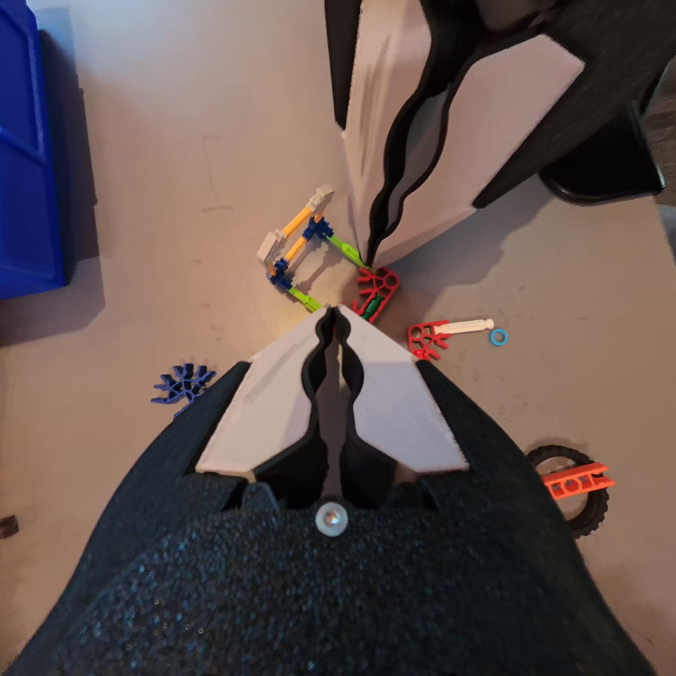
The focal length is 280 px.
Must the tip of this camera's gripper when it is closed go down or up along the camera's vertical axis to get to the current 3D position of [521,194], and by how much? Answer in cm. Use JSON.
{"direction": "up", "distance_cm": 7.2}

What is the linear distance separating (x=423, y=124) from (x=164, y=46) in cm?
17.6

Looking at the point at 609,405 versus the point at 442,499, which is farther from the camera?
the point at 609,405

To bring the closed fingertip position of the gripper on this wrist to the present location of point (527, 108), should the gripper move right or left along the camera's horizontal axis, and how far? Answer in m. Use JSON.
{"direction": "right", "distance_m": 0.051}

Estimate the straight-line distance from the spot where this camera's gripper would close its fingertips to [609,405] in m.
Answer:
0.16

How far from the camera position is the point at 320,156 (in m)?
0.18

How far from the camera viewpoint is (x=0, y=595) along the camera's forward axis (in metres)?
0.15

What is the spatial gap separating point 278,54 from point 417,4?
0.16m

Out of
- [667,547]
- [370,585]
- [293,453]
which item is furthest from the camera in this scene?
[667,547]

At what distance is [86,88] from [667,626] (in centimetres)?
45.1

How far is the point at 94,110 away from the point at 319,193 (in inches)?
6.85

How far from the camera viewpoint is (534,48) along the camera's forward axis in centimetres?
6.8

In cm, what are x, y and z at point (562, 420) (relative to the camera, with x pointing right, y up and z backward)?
(12.4, -4.6, -15.7)

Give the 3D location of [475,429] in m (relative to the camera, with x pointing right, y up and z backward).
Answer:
(0.035, -0.023, -0.072)

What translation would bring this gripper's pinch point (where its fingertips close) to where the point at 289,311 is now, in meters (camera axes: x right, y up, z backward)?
(-0.028, 0.000, -0.013)

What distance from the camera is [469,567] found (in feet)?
0.15

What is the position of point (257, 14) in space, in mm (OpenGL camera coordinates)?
(-53, 214, -188)

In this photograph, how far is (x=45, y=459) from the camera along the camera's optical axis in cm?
15.5

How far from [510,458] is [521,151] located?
8.5 cm

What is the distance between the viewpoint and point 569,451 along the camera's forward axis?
0.487 ft

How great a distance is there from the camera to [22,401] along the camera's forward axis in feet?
0.52

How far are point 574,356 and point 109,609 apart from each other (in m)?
0.21

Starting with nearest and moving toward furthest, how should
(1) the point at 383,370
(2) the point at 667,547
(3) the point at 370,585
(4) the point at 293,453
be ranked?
1. (3) the point at 370,585
2. (4) the point at 293,453
3. (1) the point at 383,370
4. (2) the point at 667,547

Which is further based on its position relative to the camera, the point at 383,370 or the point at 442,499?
the point at 383,370

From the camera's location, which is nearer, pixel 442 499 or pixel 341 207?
pixel 442 499

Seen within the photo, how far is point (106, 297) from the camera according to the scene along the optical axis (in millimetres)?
166

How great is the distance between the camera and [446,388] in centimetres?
8.5
